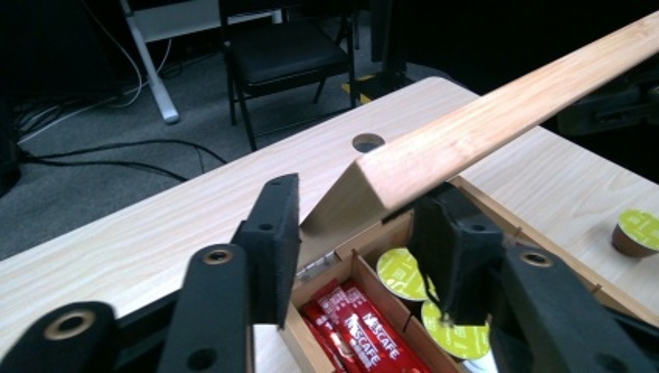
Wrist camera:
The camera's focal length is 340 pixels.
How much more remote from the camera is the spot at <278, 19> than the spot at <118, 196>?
51 centimeters
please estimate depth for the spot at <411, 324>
25 centimeters
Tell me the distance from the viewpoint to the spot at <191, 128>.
159 centimeters
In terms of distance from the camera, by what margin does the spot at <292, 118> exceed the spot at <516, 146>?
115 centimeters
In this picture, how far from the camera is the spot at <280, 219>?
8 centimeters
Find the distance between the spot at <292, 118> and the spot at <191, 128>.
48 centimeters
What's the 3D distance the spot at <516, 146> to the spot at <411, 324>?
37 centimeters
